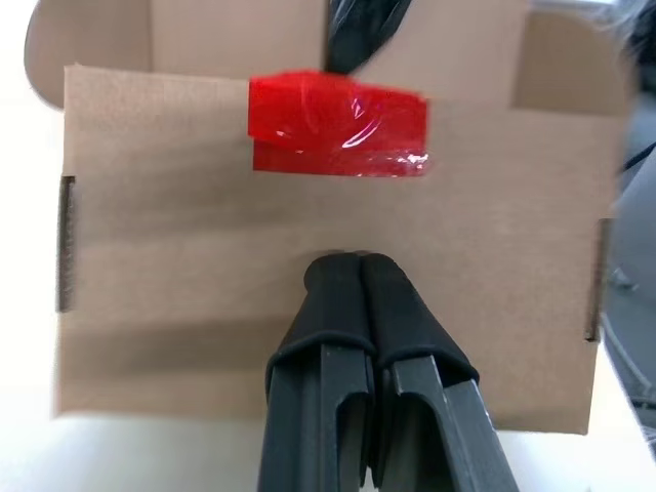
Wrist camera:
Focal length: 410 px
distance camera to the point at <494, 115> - 11 cm.
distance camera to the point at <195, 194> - 10 cm.
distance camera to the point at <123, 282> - 10 cm.
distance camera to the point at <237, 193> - 10 cm.
